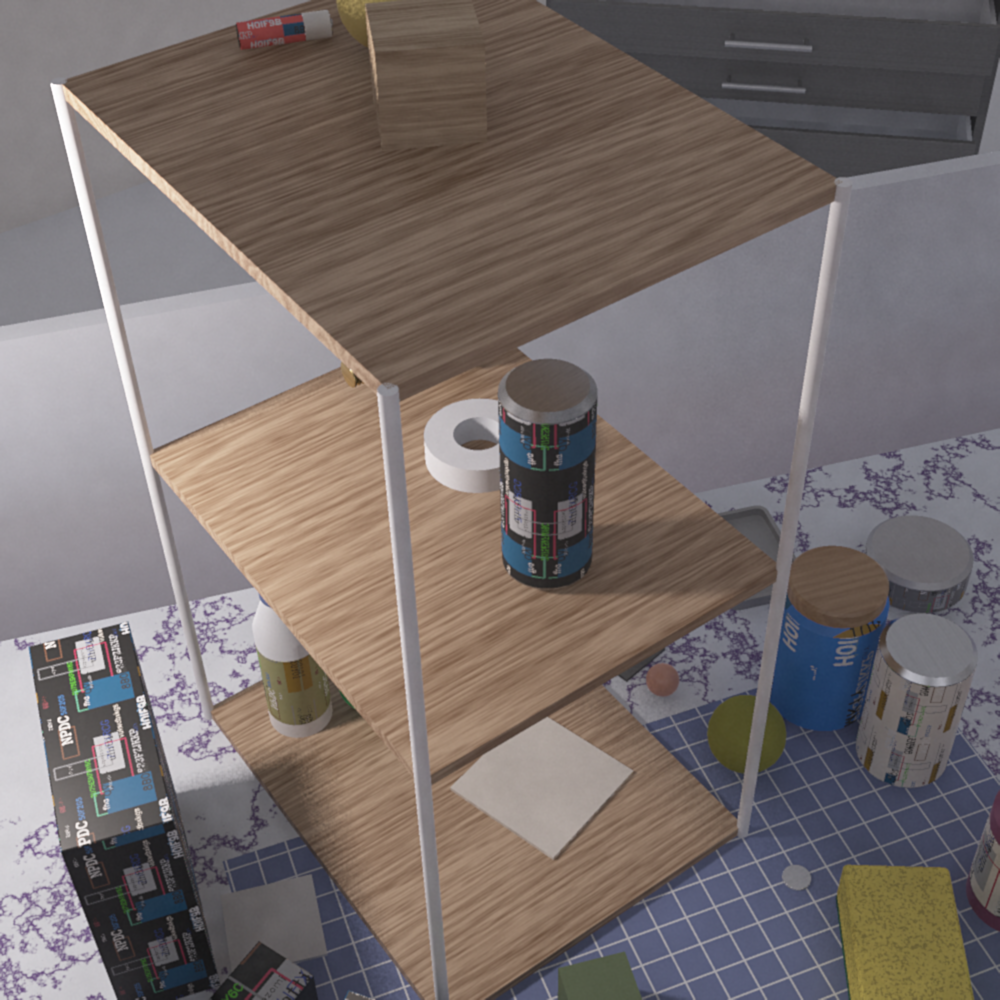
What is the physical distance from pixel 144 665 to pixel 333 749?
0.596ft

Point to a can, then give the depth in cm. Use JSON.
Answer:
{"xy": [915, 699], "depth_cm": 103.2}

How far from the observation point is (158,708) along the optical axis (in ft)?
3.83

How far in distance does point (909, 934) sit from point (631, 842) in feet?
0.64

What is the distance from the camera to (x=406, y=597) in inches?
27.04

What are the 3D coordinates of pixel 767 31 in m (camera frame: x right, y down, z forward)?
(0.444, -0.778, 2.533)

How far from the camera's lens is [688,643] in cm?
120.6

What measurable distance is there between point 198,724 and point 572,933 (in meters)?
0.33

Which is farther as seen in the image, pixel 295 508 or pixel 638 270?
pixel 295 508

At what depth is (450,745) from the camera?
803mm

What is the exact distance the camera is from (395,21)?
0.73 meters

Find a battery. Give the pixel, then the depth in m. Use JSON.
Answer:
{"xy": [284, 29], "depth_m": 0.815}

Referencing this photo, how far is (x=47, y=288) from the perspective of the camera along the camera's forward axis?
2883 mm

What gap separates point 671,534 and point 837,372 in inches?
24.46

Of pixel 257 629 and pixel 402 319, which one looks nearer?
pixel 402 319

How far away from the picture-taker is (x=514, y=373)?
81.5 cm

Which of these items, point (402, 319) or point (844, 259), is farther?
point (844, 259)

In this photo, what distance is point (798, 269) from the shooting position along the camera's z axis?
137.5cm

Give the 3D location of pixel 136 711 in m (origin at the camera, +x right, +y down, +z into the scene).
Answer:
(-0.221, 0.129, 0.928)
